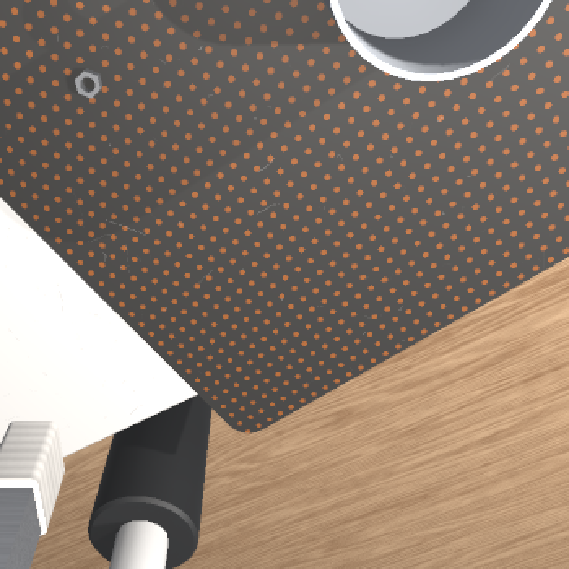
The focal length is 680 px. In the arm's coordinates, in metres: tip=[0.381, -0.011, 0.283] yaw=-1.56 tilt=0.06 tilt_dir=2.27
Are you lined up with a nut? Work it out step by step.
Nut: at (83, 88)
Where the gripper would land: (288, 88)
Offset right in the image ≈ -0.114 m
Offset up in the image ≈ 0.001 m
Image right, in the arm's axes = (cos(yaw), sin(yaw)) = (cos(-1.56), sin(-1.56)) = (0.011, -1.000)
Image up, in the arm's axes = (-sin(yaw), cos(yaw)) = (1.000, 0.011)
Move = offset right × image right + offset up × image up = -0.114 × (0.011, -1.000) + 0.001 × (1.000, 0.011) = (0.000, 0.114) m
Target = tip + move = (0.381, -0.011) + (0.000, 0.114) = (0.381, 0.103) m
Length of the move = √(0.000² + 0.114²) = 0.114 m
Lined up (within 0.02 m)? 0.114 ≥ 0.02, so no
